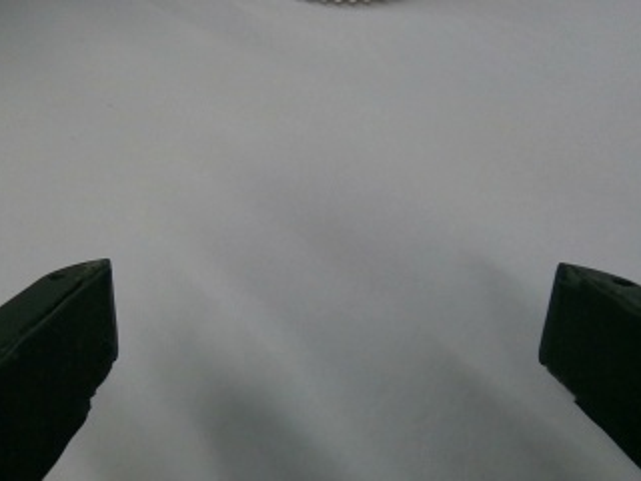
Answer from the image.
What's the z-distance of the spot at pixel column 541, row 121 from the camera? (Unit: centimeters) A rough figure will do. roughly 17 centimetres
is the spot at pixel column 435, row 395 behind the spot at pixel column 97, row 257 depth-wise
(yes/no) no
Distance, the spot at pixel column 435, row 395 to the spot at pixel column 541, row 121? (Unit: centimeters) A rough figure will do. roughly 11 centimetres
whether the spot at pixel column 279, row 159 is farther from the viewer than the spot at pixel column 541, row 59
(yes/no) no
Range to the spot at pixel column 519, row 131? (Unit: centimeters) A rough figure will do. roughly 16 centimetres
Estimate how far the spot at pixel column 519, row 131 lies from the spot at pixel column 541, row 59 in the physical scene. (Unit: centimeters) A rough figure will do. roughly 5 centimetres
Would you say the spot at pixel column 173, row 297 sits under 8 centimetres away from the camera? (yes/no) no
